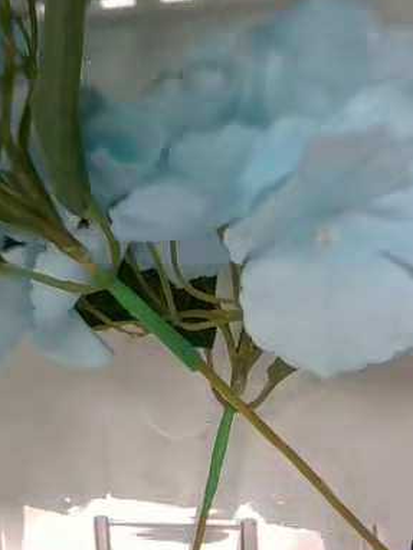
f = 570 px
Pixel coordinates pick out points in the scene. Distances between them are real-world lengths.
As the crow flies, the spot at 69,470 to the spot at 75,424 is 2.0 centimetres.
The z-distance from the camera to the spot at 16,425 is 22.8 centimetres.
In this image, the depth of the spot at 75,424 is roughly 22.7 centimetres.
